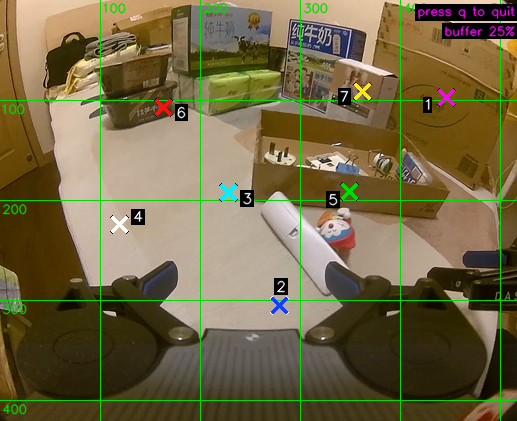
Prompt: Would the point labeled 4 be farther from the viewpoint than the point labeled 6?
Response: No

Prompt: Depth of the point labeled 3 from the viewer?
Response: 0.36 m

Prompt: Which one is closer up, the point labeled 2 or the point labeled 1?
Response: The point labeled 2

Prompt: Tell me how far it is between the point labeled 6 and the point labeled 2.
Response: 0.55 m

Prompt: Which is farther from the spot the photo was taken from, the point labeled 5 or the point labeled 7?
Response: The point labeled 7

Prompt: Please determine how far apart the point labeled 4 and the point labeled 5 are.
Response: 0.32 m

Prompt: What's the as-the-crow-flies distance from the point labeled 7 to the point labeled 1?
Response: 0.24 m

